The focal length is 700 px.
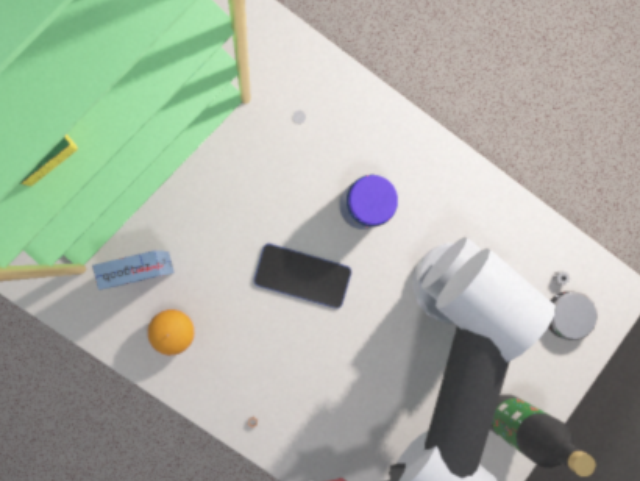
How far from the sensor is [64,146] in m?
0.763

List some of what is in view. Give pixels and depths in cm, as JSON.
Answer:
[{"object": "can", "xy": [573, 316], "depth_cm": 118.9}, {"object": "bottle", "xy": [539, 436], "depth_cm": 100.3}, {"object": "box", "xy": [133, 269], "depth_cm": 100.7}, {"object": "jar", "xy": [369, 202], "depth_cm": 107.6}]

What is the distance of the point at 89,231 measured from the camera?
1.150 metres

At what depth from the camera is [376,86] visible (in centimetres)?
120.5

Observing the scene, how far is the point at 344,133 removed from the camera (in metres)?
1.198

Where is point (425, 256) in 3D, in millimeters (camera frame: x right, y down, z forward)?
(180, 28, 1180)

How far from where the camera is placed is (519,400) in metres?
1.154

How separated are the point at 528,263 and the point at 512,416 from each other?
0.911ft

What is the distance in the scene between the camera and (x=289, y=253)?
117.7cm

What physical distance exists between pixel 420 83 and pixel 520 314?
1.112m

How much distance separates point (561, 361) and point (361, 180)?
50.0 centimetres

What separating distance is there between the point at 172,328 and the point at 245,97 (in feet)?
1.273

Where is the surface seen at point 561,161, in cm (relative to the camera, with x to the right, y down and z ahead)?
(65.7, -21.3, 190.1)

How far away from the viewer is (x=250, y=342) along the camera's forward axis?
1176 mm

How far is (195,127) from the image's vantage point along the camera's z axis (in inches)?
46.03
